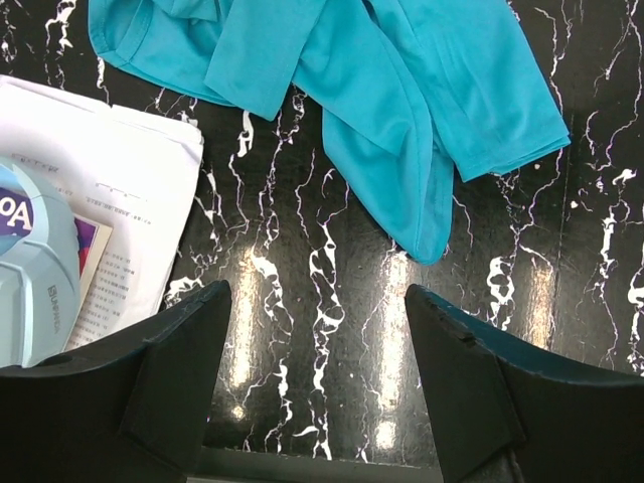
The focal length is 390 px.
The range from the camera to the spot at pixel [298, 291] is 0.363 meters.
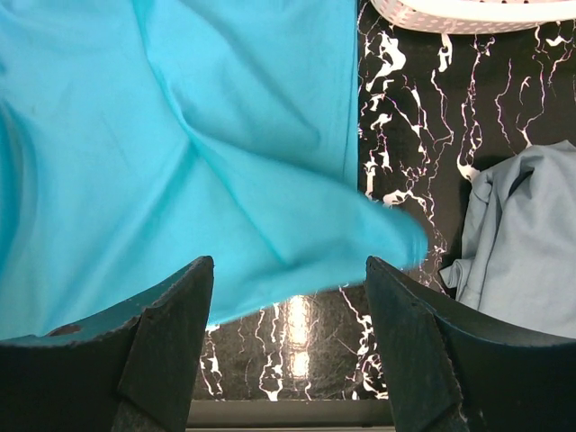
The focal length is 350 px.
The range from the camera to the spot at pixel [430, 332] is 0.081 meters.
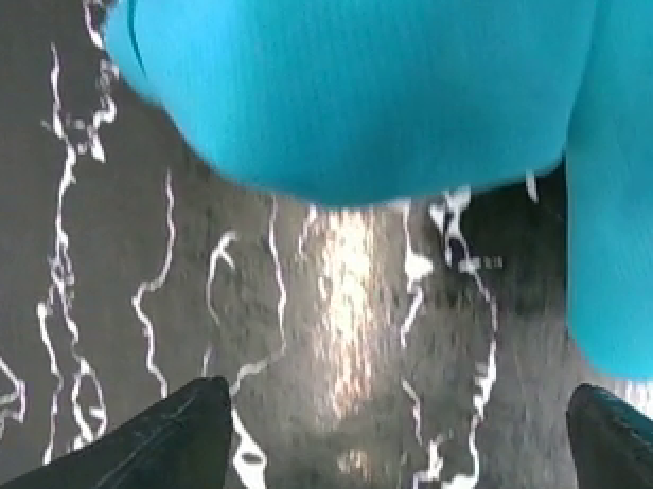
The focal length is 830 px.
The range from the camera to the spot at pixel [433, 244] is 0.229 meters.
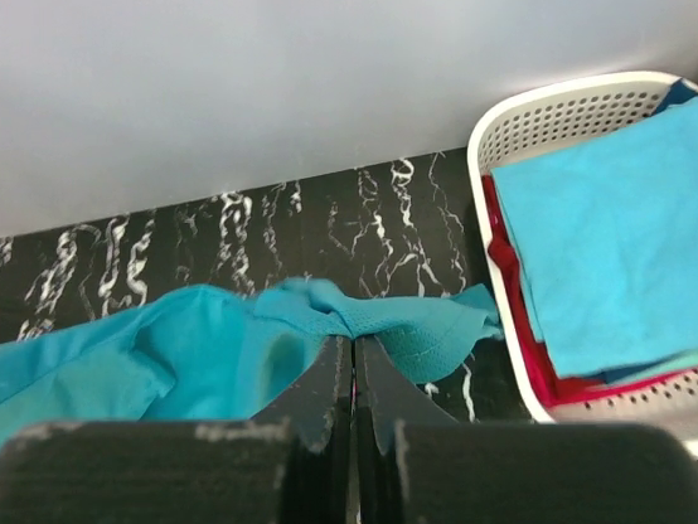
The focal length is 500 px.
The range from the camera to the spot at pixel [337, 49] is 0.426 meters.
